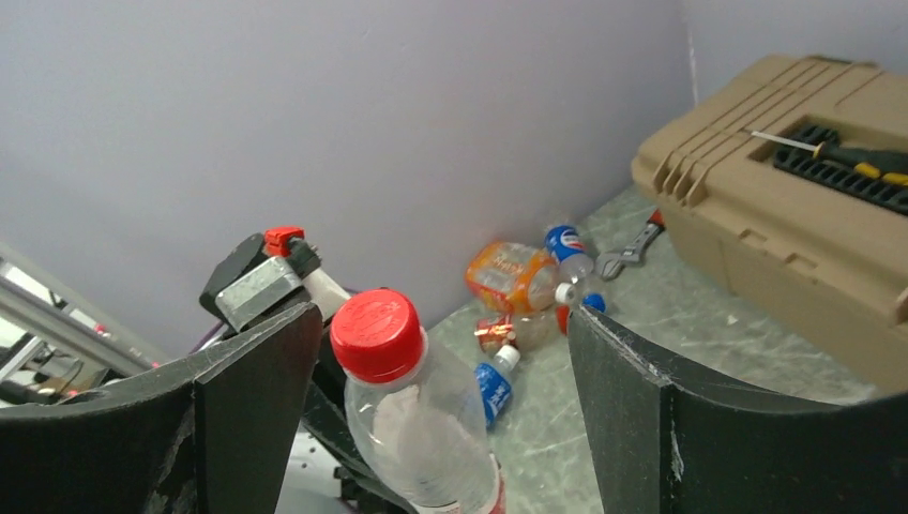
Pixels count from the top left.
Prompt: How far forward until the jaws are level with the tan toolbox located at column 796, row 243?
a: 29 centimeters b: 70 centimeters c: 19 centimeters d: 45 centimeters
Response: c

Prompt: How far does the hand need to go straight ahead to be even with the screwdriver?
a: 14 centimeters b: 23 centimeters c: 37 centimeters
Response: b

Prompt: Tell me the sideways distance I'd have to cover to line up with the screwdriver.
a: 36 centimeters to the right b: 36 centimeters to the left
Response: a

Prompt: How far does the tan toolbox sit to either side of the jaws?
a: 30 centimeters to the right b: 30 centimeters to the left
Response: a

